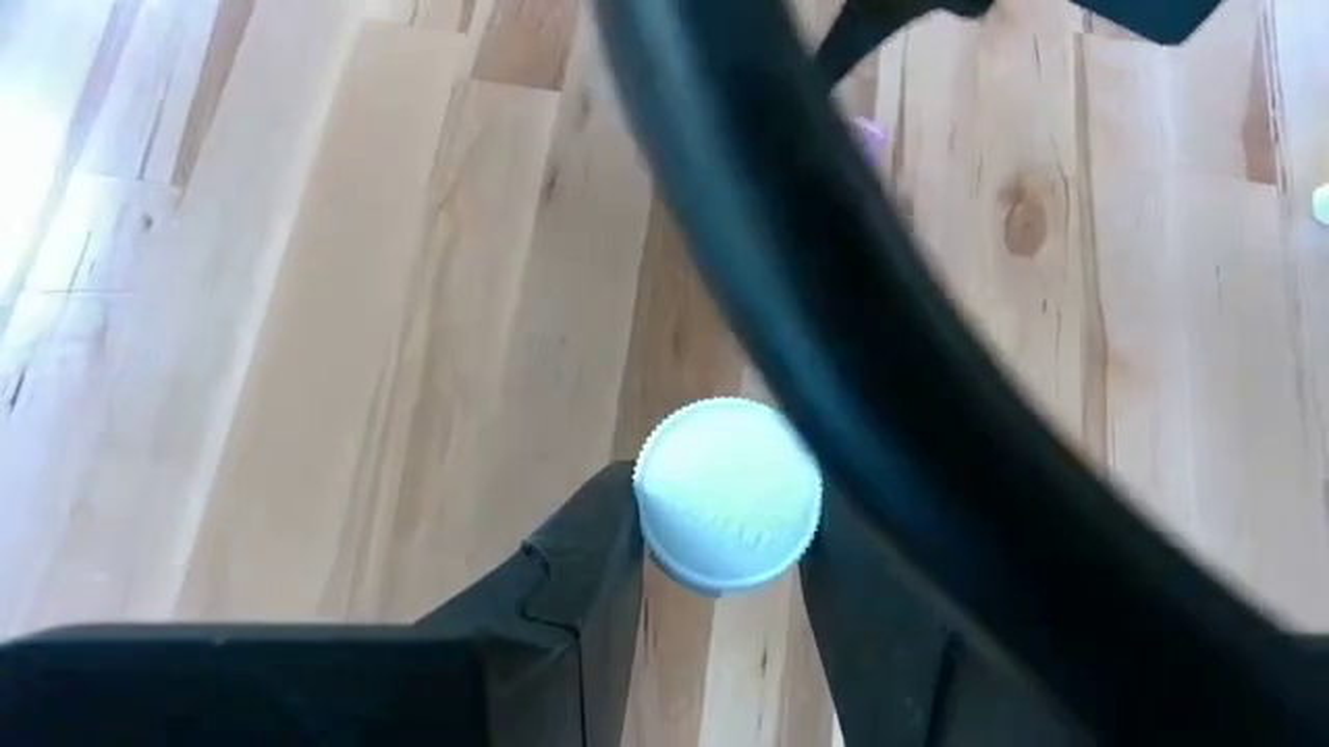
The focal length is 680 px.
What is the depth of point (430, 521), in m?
0.234
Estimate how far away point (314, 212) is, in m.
0.259
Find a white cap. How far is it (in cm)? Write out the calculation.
Pixel: (727, 476)
Edge pixels: (710, 401), (749, 588)
Size in pixels = √((749 - 710)² + (588 - 401)²) = 191 px
Real size ≈ 2.6 cm
Depth = focal length · real size / size in pixels = 680 · 2.6 / 191 = 9.3 cm
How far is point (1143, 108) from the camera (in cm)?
29.3
